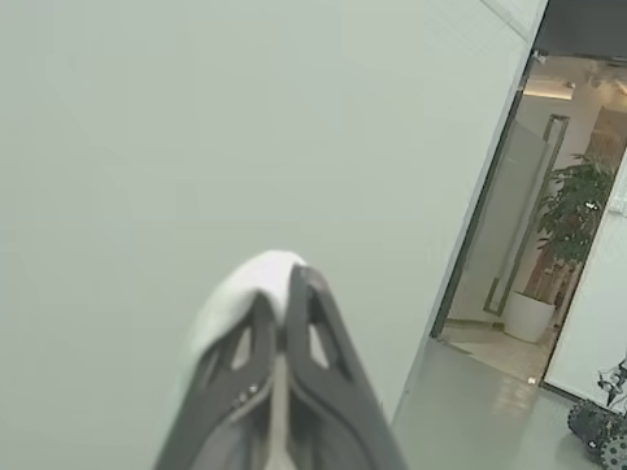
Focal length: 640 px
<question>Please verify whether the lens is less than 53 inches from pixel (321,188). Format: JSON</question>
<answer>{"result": true}</answer>
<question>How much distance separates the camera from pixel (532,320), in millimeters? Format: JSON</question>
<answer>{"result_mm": 4739}</answer>
